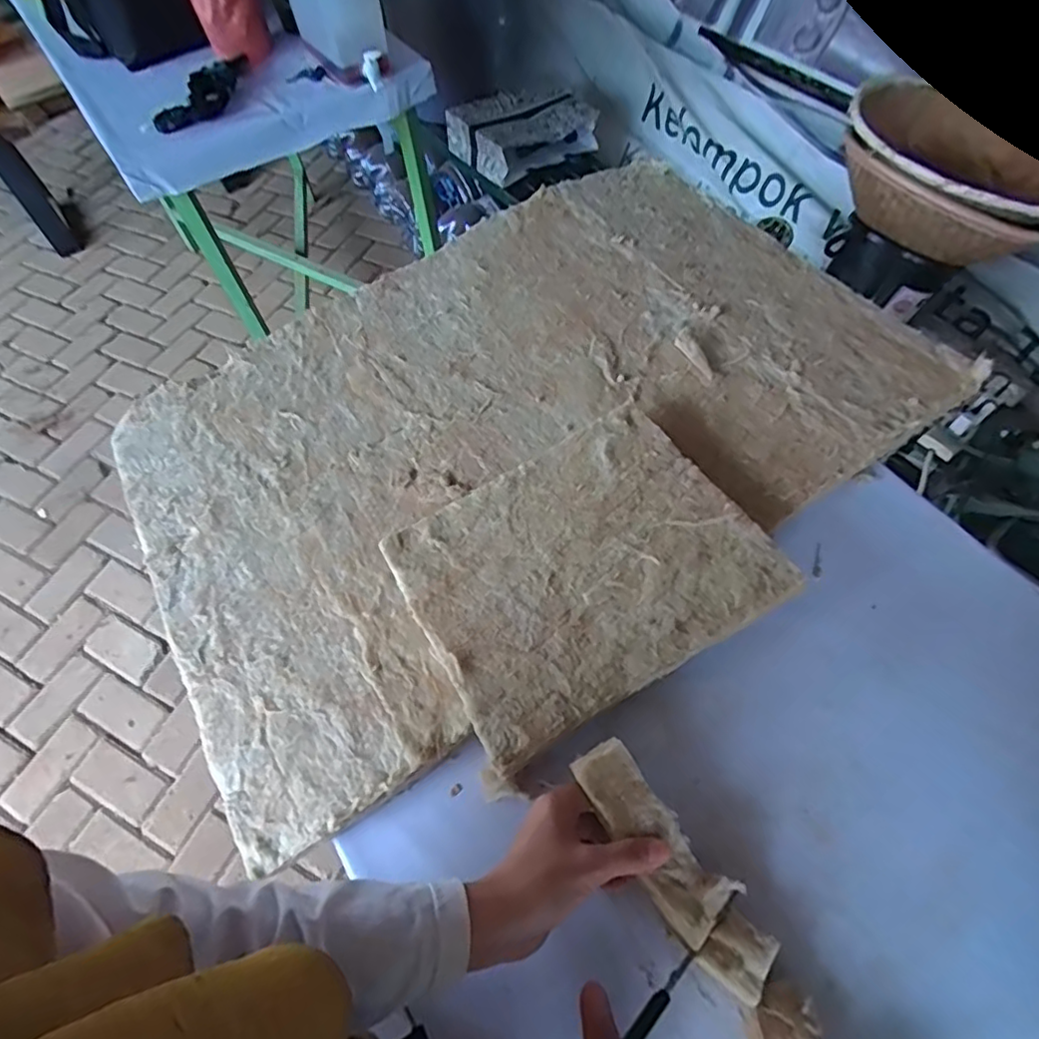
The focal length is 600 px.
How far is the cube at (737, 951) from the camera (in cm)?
39.8
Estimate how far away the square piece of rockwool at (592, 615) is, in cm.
51.3
